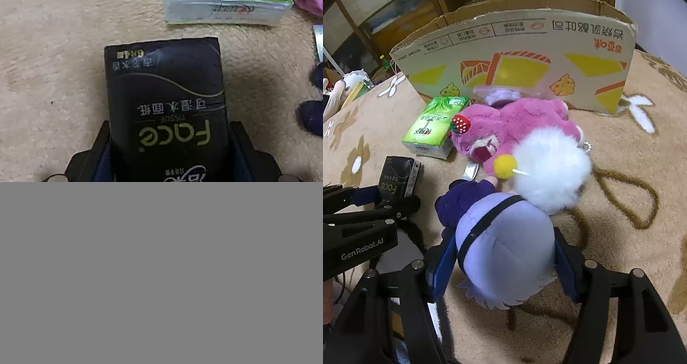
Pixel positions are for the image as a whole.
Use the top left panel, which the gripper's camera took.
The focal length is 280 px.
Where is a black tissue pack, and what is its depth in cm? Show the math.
Pixel: (167, 114)
Edge pixels: (109, 127), (227, 116)
Apparent size = √((227 − 109)² + (127 − 116)²) = 119 px
True size ≈ 4.4 cm
Distance = focal length × true size / apparent size = 280 × 4.4 / 119 = 10.4 cm
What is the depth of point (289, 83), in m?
0.125
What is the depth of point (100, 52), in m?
0.129
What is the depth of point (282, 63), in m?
0.128
